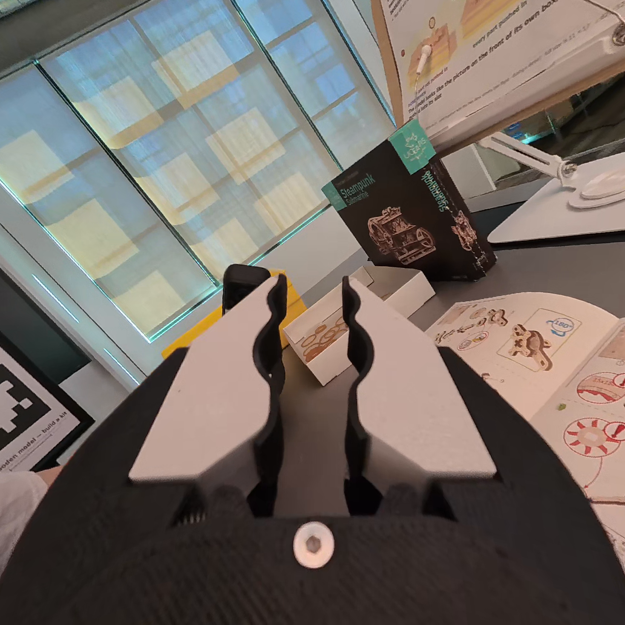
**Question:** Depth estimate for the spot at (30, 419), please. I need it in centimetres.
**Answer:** 80.8 centimetres from the camera.

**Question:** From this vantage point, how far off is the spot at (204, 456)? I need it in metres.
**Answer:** The spot at (204, 456) sits about 0.067 metres away.

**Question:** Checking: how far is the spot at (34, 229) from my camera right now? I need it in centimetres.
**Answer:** Somewhere near 253.6 centimetres.

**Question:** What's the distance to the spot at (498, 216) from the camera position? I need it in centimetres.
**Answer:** Maybe 46.7 centimetres.

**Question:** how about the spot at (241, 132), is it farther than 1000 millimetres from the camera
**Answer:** Yes.

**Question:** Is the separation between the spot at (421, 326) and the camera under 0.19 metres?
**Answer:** No.

